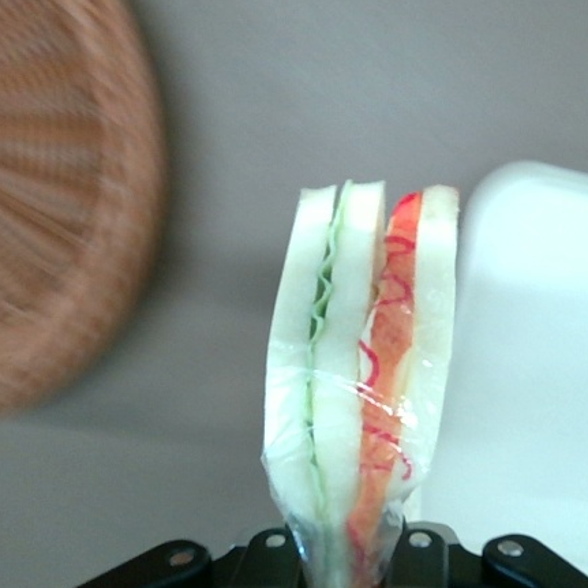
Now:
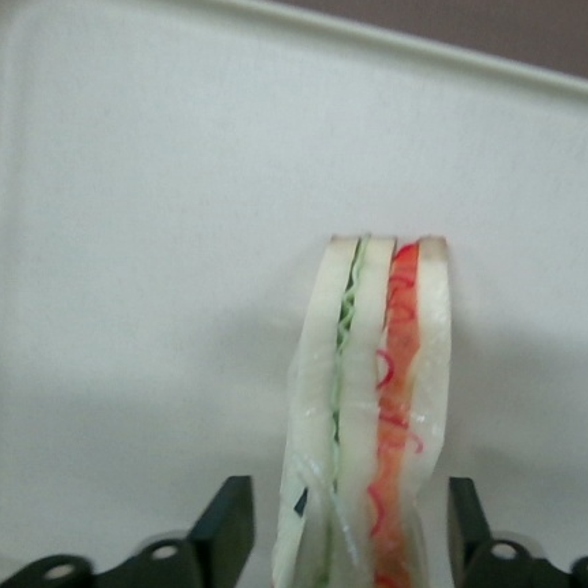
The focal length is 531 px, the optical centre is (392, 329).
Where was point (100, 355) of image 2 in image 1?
[505, 405]
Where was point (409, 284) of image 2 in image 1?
moved
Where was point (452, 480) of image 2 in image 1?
on the gripper
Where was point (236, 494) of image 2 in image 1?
on the gripper
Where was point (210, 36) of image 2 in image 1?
out of view
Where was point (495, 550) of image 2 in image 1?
on the gripper
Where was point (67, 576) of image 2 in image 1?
on the gripper
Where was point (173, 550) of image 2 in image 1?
on the gripper
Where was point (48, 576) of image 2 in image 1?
on the gripper
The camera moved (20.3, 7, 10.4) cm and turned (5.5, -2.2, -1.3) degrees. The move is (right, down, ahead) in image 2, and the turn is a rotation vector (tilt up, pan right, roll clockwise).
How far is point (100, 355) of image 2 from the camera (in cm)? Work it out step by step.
In image 1: (505, 405)
Lens distortion: small
Corrected for the turn = (505, 405) rotated by (-5.5, 2.2, 1.3) degrees = (526, 462)
Shift in x = 526 - 100 = 426 px
Pixels from centre = 526 - 392 = 134 px
Depth = (focal length · move right - pixels from centre · move ahead) / shift = (531 · 20.3 - 134 · 10.4) / 426 = (10779.3 - 1393.6) / 426 = 9385.7 / 426 = 22.0 cm
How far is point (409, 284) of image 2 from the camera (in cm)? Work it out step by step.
In image 1: it moved, so can't triangulate
Estimated depth ≈ 18.1 cm
